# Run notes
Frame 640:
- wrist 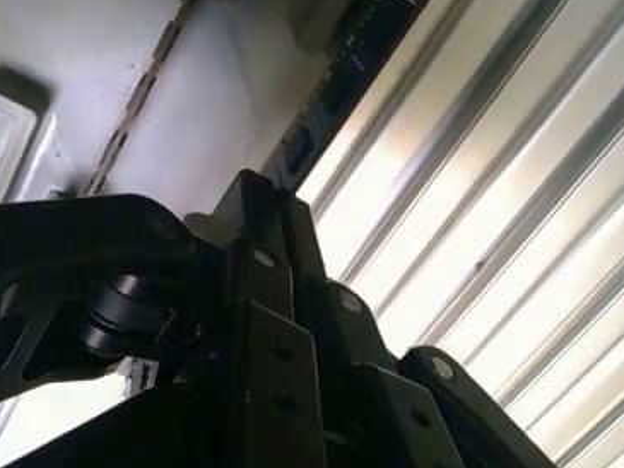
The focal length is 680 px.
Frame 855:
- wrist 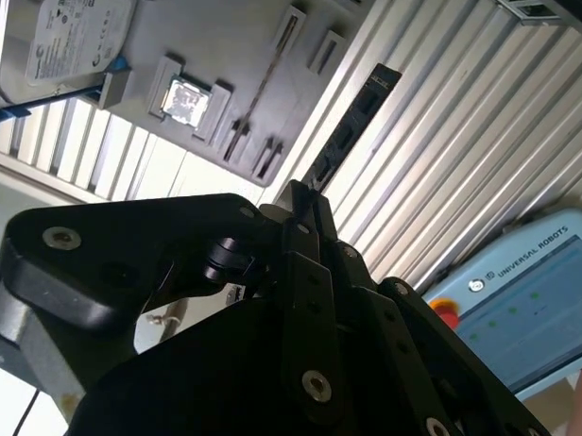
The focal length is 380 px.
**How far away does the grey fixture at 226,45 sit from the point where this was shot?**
31.8 cm.

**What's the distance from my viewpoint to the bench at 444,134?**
36.0 cm.

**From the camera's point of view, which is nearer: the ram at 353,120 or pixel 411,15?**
The ram at 353,120.

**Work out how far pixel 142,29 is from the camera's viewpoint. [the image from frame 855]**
31.3 cm.

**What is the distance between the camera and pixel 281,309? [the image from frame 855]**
8.0 cm.

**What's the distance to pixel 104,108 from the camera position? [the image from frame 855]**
31.1 cm.

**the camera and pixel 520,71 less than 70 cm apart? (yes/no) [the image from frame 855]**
Yes.

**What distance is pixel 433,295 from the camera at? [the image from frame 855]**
41.7 cm.

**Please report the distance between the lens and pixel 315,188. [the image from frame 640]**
20.8 cm.

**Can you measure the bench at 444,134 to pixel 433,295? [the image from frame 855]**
17.8 cm.

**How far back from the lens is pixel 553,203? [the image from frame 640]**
21.8 cm.

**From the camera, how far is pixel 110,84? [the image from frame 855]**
30.2 cm.

